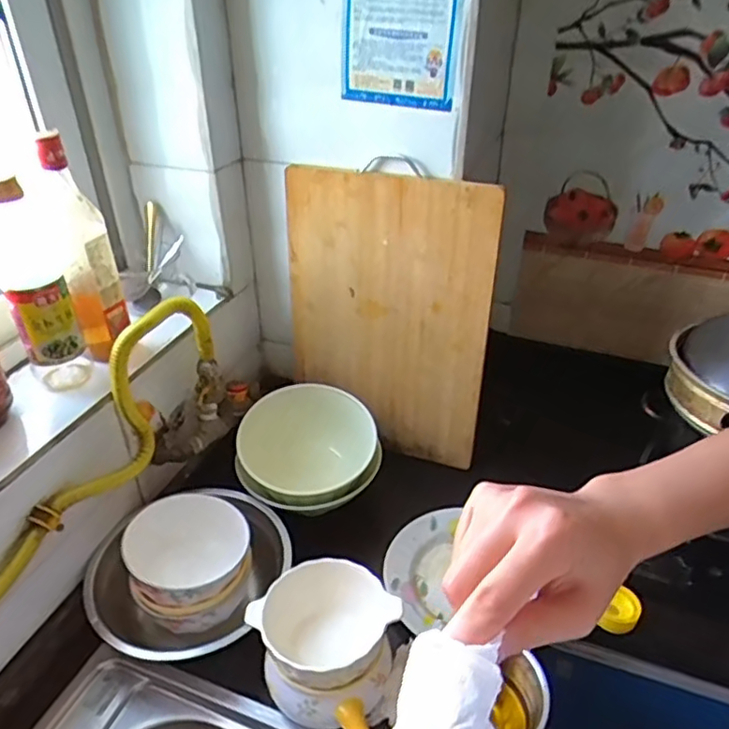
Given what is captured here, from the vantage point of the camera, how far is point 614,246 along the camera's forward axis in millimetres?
1062

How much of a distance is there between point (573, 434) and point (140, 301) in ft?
2.50

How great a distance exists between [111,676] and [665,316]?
102.6cm

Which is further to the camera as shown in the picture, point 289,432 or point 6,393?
point 289,432

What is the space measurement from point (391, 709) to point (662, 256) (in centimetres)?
83.0

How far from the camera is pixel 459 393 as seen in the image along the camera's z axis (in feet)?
3.02

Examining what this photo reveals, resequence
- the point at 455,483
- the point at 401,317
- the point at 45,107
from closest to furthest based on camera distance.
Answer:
the point at 45,107
the point at 401,317
the point at 455,483

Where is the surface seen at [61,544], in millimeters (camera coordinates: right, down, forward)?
(-423, 252, 857)

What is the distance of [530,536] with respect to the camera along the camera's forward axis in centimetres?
26.5

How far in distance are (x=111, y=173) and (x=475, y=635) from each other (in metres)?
0.81

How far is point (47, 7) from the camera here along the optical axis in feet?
2.35

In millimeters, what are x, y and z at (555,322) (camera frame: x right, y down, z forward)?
(381, -83, 1226)

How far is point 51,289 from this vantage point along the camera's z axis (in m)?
0.66

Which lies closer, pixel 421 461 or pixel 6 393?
pixel 6 393

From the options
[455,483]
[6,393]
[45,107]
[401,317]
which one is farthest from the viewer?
[455,483]

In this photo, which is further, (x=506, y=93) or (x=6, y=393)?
(x=506, y=93)

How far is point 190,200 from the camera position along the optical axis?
873 mm

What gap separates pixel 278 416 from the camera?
926mm

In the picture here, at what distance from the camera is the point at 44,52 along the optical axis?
28.64 inches

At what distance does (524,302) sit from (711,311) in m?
0.32

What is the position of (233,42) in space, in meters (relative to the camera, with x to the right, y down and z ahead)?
(-0.171, -0.421, 0.802)

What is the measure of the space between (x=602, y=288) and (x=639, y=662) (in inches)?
24.74

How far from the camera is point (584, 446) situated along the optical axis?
1.12 metres
